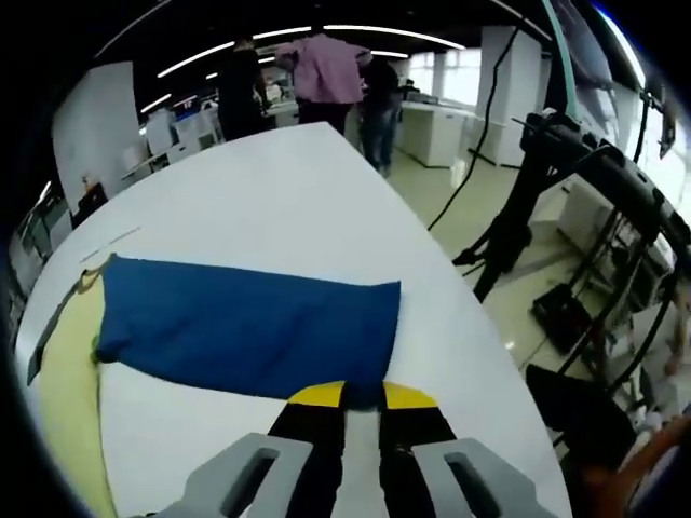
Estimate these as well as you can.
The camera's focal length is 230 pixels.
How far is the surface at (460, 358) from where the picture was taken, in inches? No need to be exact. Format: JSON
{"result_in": 5}

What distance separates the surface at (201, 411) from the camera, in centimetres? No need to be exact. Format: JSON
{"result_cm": 10}

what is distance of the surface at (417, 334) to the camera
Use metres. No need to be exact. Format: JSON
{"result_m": 0.14}

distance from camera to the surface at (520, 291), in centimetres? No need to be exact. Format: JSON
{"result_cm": 116}

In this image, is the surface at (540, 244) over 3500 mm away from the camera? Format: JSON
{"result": false}

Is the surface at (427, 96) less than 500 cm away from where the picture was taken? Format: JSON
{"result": true}

